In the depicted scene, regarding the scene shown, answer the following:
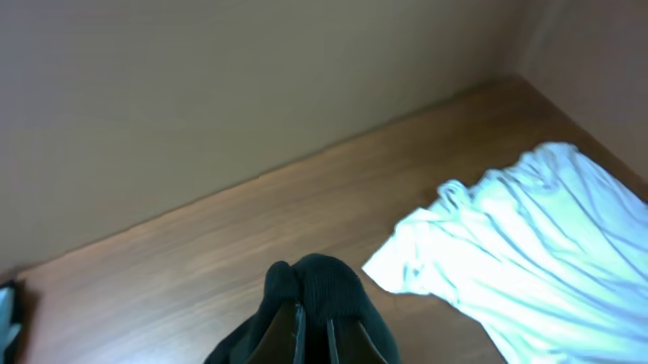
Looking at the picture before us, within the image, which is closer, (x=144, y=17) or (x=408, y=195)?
(x=144, y=17)

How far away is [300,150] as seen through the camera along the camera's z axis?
0.727 meters

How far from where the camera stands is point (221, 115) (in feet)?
1.887

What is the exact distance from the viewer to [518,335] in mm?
482

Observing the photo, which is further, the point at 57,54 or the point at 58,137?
the point at 58,137

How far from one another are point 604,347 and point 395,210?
35.6 centimetres

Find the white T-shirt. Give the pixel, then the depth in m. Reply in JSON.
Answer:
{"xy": [527, 243], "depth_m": 0.544}

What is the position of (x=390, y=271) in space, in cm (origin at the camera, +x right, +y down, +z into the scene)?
(12.0, 15.6, 56.5)

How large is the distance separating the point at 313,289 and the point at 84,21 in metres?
0.468

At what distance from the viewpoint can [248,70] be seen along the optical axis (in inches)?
20.45

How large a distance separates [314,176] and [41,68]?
0.480 m

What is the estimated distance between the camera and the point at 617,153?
60.6 centimetres

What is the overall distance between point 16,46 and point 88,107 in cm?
10.8

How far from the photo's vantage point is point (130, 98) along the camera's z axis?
0.489m

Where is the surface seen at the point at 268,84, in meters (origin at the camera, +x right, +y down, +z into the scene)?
(-0.088, -0.164, 0.555)

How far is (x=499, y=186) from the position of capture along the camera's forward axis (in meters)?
0.595

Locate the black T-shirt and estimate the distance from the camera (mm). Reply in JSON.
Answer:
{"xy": [334, 283], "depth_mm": 83}

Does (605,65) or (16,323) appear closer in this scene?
(605,65)

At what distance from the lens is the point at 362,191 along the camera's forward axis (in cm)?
67.7
